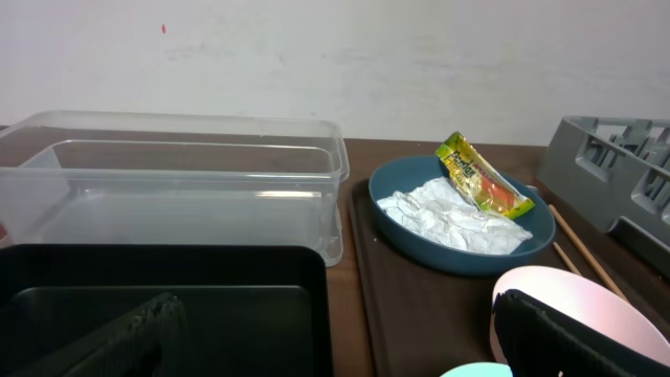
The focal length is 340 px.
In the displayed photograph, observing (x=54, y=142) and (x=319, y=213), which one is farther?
(x=54, y=142)

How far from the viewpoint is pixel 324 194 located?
0.30 m

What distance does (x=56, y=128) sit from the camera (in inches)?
14.34

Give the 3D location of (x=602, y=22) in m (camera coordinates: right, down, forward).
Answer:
(0.444, -0.279, 0.564)

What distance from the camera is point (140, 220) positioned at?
0.30 metres

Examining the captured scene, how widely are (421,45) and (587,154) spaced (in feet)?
0.96

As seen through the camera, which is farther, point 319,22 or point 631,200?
point 319,22

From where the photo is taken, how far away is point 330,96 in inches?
23.05

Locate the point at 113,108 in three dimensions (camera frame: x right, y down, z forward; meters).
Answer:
(-0.374, -0.134, 0.563)

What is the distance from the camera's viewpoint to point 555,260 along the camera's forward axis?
37.6 cm

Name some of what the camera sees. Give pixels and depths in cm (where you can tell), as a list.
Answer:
- yellow-green wrapper (476,180): 43.7 cm
- clear tub (179,199)
- black tray (209,266): 30.1 cm
- dark blue bowl (440,257): 32.5 cm

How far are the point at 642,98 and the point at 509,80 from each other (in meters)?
0.28

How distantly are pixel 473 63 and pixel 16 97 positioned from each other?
752 millimetres

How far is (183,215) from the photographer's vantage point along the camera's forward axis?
0.30 metres

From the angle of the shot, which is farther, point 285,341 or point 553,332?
point 285,341

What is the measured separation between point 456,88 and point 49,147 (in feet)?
1.92

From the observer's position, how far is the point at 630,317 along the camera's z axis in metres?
0.26

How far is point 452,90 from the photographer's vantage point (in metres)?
0.60
